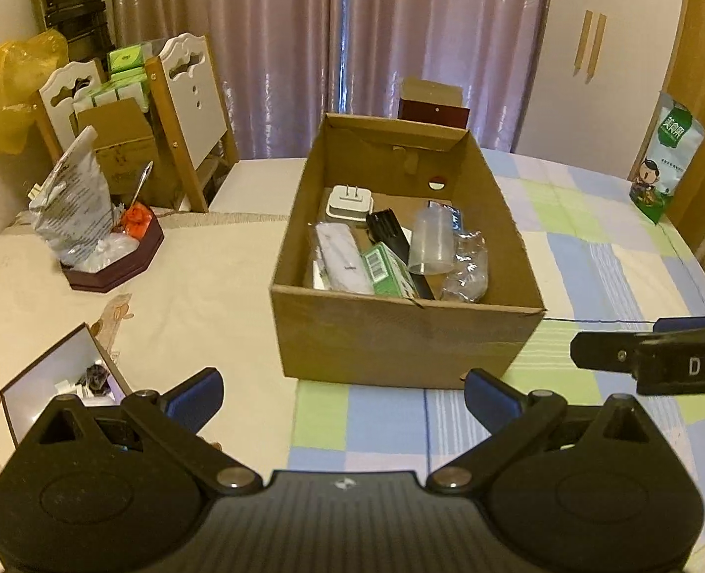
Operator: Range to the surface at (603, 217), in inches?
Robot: That's 23 inches.
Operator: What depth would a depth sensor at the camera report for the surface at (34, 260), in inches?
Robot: 31 inches or so.
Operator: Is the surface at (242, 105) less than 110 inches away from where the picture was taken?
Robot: Yes
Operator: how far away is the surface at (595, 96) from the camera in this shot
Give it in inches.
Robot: 33 inches.
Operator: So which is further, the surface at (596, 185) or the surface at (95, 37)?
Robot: The surface at (95, 37) is further away.
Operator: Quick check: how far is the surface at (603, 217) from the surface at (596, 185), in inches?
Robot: Straight line: 6 inches.
